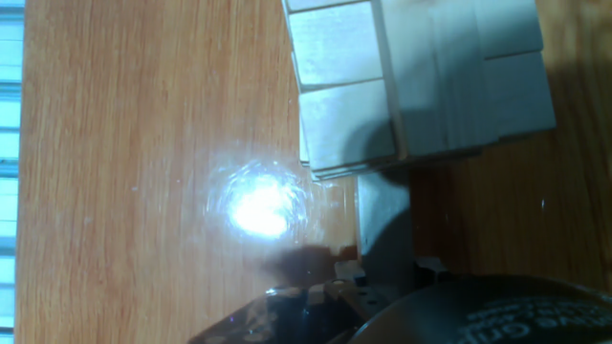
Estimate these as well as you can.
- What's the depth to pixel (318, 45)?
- 5.4 inches, roughly.
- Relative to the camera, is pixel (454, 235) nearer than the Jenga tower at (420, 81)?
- no
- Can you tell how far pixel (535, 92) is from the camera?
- 5.2 inches.
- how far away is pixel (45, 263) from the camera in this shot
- 9.7 inches or so.
